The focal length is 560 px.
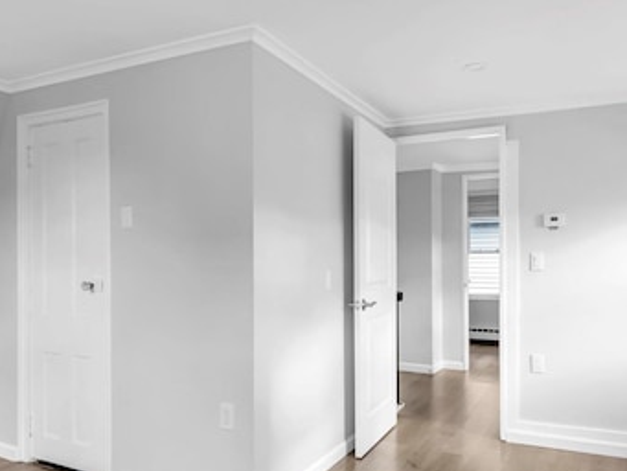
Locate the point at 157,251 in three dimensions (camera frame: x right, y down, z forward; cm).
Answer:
(-82, 9, 294)

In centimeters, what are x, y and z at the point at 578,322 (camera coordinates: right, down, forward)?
(179, 60, 371)

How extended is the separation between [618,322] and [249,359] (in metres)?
2.51

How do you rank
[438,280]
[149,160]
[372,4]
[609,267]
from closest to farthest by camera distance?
[372,4]
[149,160]
[609,267]
[438,280]

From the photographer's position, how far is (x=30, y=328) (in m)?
3.47

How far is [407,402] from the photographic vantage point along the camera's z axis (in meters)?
4.94

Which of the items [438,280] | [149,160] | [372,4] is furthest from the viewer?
[438,280]

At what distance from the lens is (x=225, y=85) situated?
2.79m

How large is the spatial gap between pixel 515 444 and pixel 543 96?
2.38 m

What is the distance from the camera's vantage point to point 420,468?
10.9 feet

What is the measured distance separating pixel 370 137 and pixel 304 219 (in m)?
0.90

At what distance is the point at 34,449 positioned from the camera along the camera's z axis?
3425mm

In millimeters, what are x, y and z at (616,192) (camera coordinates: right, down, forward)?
(1982, -274, 3640)

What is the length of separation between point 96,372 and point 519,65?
2.96 meters

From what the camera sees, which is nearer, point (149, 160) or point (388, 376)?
point (149, 160)

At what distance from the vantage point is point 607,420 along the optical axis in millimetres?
3592

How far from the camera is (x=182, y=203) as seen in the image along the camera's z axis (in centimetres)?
287

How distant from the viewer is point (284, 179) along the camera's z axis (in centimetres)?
297

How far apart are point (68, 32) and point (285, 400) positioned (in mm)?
2138

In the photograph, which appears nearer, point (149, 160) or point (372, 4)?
point (372, 4)

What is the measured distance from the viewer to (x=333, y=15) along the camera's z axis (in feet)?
8.53

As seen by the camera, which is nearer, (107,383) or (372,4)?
(372,4)

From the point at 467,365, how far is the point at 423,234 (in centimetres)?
165
